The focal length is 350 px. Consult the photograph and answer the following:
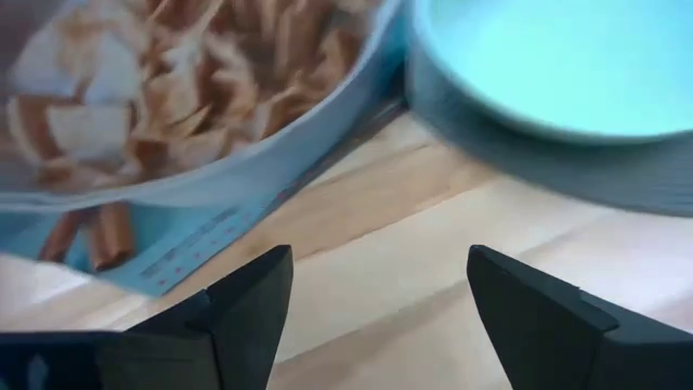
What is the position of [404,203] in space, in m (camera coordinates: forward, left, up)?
(0.200, -0.031, -0.003)

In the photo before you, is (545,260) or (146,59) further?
(545,260)

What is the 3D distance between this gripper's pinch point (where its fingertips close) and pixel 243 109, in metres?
0.081

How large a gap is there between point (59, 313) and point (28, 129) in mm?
156

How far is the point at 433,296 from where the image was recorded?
17.6cm

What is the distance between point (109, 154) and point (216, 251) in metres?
0.095

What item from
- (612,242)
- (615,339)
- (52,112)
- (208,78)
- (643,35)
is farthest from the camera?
(643,35)

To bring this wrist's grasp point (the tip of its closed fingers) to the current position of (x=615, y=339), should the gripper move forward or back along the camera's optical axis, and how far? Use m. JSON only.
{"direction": "back", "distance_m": 0.055}

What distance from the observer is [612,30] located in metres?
0.226

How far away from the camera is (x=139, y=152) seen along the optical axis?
12.4cm

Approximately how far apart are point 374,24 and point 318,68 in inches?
1.35

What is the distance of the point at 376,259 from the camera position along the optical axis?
188 millimetres

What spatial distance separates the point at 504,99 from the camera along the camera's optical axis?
216mm

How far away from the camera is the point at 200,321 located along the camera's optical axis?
61mm

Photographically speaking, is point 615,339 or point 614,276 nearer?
point 615,339

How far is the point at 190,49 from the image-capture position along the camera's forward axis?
0.109m

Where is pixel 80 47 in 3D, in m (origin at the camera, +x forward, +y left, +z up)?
(0.091, 0.070, 0.040)

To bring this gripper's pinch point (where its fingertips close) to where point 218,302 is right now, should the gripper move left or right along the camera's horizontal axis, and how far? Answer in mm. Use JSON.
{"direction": "left", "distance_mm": 36}

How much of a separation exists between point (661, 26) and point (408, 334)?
0.250m

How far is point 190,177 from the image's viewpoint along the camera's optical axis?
0.488ft

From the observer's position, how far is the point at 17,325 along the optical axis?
0.201m

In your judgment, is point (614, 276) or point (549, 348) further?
point (614, 276)

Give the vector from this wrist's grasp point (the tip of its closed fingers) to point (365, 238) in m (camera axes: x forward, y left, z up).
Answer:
(0.085, 0.001, -0.003)

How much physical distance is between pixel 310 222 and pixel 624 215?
167 mm

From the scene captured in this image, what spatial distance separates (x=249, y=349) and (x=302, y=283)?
0.116 meters

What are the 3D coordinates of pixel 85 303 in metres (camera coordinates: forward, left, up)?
(0.201, 0.153, -0.061)

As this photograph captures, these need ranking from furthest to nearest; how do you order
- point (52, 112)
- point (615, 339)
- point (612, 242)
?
point (612, 242), point (52, 112), point (615, 339)
